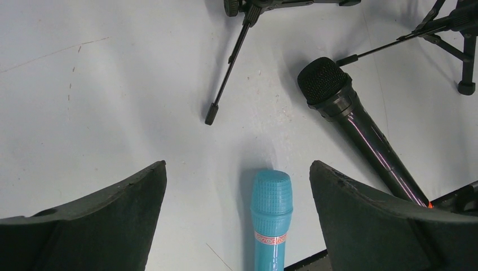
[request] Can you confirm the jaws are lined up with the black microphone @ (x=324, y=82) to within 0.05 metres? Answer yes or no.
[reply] No.
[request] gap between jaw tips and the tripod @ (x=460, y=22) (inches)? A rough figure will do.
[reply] 11 inches.
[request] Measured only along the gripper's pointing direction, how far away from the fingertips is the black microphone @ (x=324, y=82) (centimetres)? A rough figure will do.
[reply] 11 centimetres.
